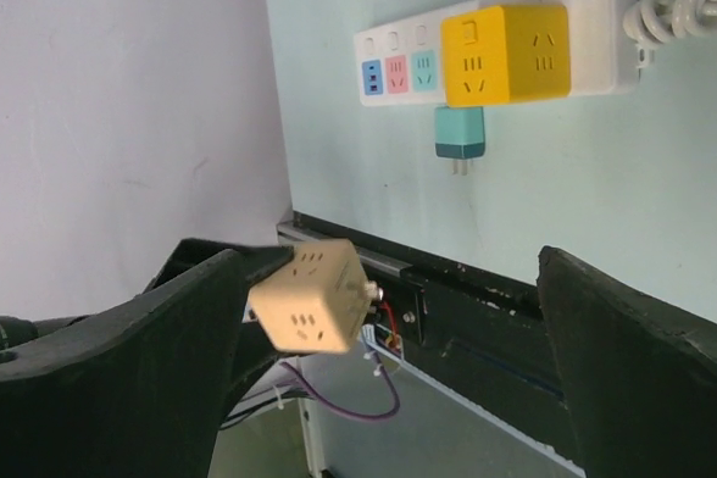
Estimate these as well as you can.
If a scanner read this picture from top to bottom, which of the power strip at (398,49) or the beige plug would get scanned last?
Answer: The beige plug.
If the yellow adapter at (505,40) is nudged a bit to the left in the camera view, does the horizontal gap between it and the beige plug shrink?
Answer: Yes.
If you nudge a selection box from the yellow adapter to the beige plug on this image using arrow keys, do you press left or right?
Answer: Left.
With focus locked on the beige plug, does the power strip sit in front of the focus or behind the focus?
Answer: Behind the focus.
